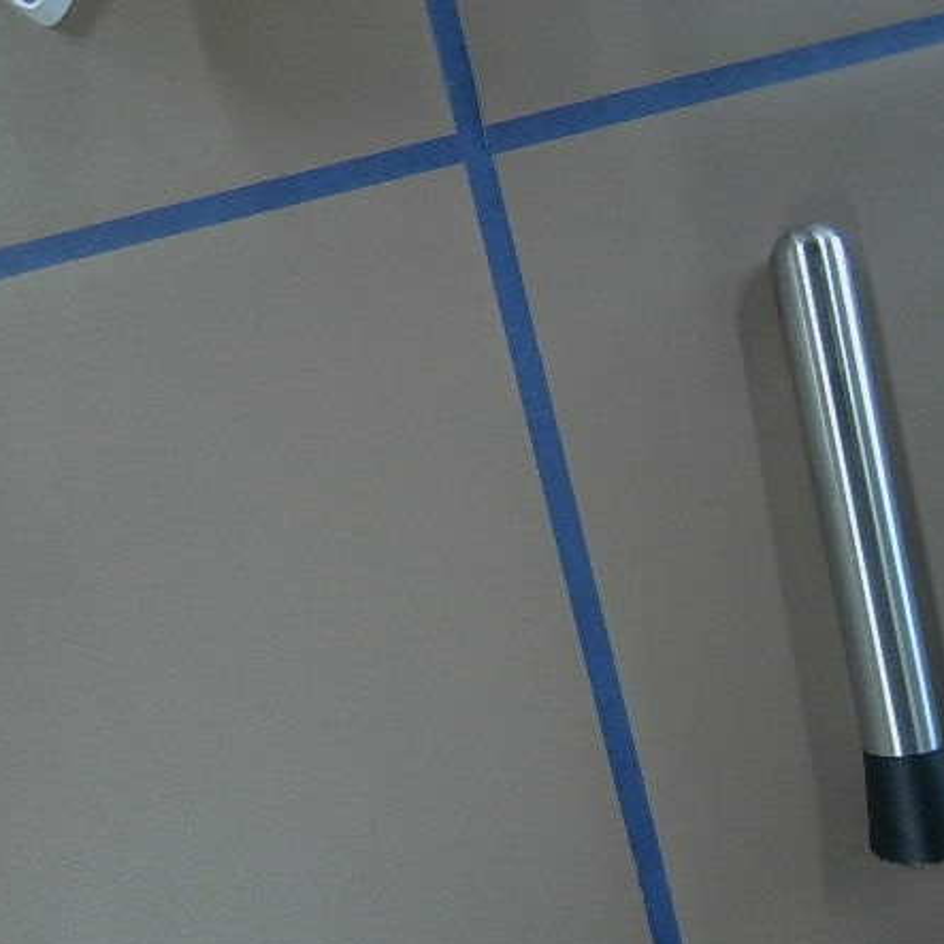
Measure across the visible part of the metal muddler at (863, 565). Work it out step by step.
Physical span ~ 21.1 cm
Opposite edges: (795, 228), (924, 861)
Span in pixels = sqrt((924 - 795)**2 + (861 - 228)**2) = 646 px
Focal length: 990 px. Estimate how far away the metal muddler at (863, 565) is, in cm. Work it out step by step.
Distance from the camera = focal length * physical span / span in pixels = 990 * 21.1 / 646 = 32.3 cm
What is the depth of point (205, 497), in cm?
34.1
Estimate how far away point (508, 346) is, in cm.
33.7
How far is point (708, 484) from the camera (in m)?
0.339
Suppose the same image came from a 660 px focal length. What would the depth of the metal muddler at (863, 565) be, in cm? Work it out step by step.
Distance from the camera = focal length * physical span / span in pixels = 660 * 21.1 / 646 = 21.6 cm
